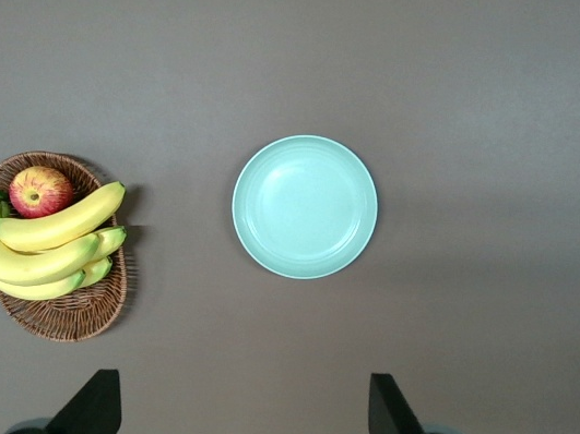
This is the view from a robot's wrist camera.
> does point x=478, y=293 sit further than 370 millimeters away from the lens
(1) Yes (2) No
1
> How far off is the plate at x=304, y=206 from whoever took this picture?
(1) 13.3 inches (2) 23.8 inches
2
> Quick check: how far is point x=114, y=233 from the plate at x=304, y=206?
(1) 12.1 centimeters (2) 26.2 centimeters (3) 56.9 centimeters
2
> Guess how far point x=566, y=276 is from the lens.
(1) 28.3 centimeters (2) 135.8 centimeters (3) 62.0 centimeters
3
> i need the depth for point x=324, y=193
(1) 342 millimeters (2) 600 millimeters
2
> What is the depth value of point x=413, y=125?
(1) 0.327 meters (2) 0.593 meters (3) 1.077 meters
2
